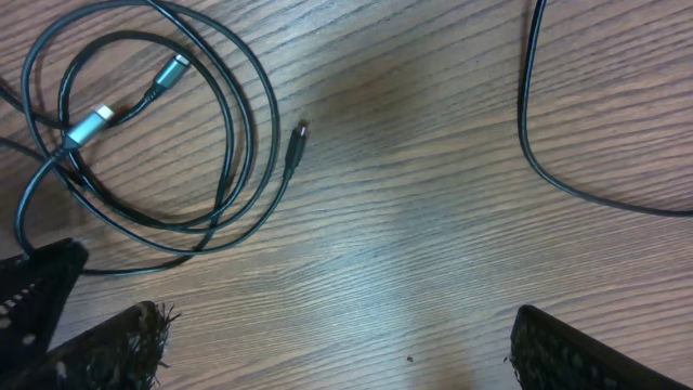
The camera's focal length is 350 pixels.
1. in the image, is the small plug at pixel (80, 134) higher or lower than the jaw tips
The small plug at pixel (80, 134) is higher in the image.
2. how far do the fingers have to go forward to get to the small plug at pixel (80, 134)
The small plug at pixel (80, 134) is 16.1 centimeters ahead.
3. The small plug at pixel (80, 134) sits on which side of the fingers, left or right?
It's left for the small plug at pixel (80, 134).
